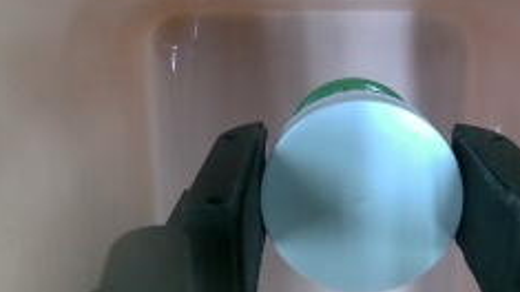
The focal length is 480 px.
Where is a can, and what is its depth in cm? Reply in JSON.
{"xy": [364, 202], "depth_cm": 9.0}
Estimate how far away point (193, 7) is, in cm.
21.2
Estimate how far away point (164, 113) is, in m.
0.224
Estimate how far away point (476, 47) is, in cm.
21.2
